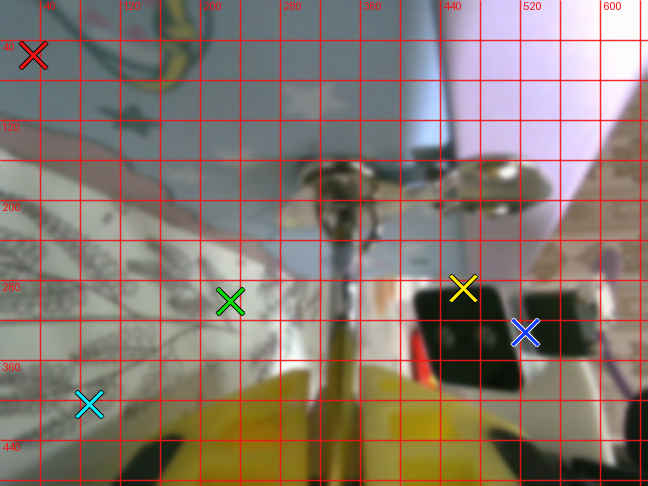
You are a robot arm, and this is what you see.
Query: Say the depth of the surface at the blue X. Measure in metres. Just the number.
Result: 0.143
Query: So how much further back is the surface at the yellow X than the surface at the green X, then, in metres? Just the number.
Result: 0.047
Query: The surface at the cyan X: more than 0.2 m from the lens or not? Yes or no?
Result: no
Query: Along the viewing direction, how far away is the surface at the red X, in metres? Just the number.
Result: 0.039
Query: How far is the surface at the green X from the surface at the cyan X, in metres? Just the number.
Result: 0.043
